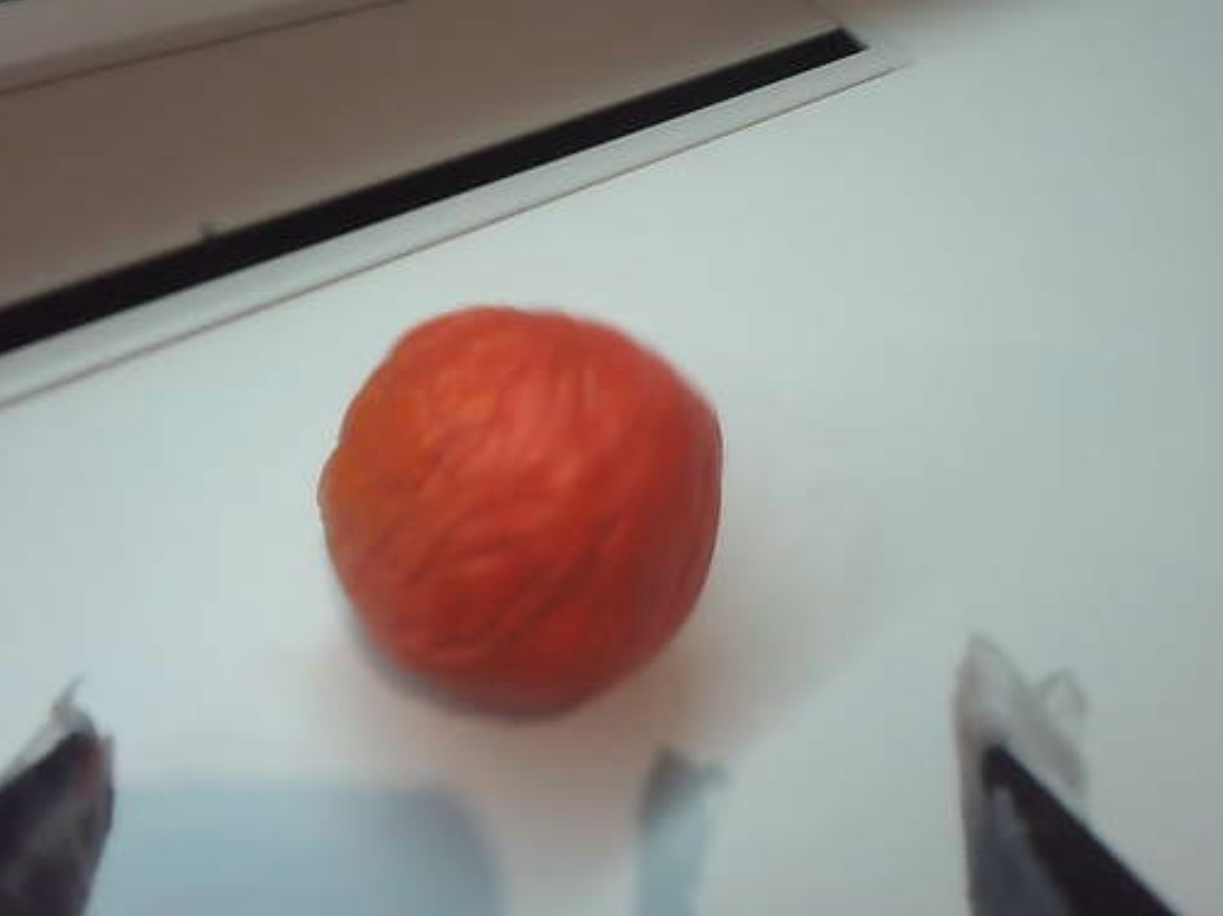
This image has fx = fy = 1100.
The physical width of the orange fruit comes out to 7 centimetres.
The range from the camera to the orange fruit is 17 centimetres.
